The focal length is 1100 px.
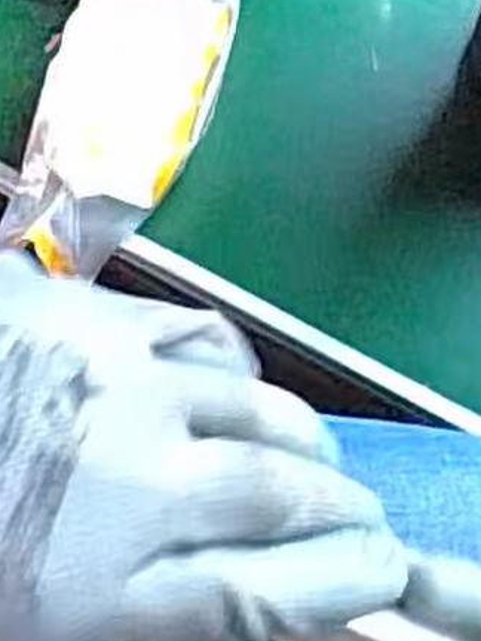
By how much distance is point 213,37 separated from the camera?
0.559m

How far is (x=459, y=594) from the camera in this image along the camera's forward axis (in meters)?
0.304

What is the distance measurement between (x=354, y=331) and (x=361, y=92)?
0.135m

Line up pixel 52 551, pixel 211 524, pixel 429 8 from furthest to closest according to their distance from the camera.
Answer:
pixel 429 8, pixel 211 524, pixel 52 551

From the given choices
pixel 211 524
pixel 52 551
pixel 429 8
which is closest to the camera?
pixel 52 551

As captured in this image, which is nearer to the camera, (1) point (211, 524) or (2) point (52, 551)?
(2) point (52, 551)

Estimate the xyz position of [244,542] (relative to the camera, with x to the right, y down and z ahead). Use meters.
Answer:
(0.001, 0.048, 0.253)

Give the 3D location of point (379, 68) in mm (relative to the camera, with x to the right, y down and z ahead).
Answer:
(76, -138, 593)

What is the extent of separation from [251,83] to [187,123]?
3.43 inches

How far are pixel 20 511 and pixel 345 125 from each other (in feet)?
1.342

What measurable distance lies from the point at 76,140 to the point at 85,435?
0.327 metres

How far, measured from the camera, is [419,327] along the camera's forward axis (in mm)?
545

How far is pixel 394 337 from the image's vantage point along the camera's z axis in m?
0.548

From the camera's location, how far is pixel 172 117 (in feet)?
1.760

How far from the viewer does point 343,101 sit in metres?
0.593

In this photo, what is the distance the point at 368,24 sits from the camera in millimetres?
597

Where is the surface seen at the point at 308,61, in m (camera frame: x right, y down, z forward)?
(0.038, -0.146, 0.608)

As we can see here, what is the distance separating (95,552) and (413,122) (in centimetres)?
40.1

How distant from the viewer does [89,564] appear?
0.741ft

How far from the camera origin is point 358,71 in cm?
59.6
